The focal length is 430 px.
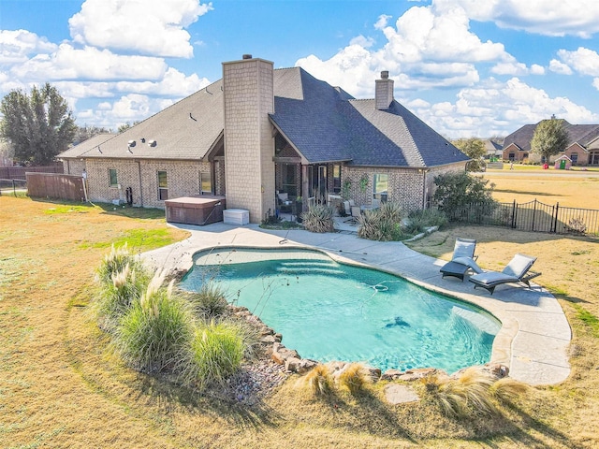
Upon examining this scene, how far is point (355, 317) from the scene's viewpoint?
10266mm

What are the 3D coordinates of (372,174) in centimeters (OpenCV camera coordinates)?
(360, -249, 2161)

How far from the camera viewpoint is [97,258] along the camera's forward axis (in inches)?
539

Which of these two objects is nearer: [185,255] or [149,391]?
[149,391]

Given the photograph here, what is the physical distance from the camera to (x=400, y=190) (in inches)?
823

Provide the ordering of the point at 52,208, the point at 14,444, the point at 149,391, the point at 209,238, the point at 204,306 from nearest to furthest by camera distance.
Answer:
the point at 14,444 → the point at 149,391 → the point at 204,306 → the point at 209,238 → the point at 52,208

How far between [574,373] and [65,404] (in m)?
7.90

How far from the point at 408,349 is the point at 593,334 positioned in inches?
144

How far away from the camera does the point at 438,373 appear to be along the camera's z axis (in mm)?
7020

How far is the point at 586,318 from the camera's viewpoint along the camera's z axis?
9.33 m

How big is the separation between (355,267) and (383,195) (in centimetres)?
877

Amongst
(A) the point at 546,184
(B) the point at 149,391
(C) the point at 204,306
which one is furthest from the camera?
(A) the point at 546,184

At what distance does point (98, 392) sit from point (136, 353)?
0.90 meters

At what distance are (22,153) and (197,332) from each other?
150 feet

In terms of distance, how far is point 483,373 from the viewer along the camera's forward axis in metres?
6.44

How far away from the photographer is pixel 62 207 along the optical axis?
25.4 meters

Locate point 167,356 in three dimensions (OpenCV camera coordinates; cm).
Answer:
(-223, 223, 732)

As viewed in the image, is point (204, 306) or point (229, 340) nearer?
point (229, 340)

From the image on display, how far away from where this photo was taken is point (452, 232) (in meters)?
18.4

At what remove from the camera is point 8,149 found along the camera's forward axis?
5378 centimetres

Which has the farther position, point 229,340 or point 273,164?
point 273,164

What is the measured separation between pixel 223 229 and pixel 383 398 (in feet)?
43.4

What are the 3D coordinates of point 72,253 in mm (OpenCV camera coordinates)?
(-7497, 974, 14367)
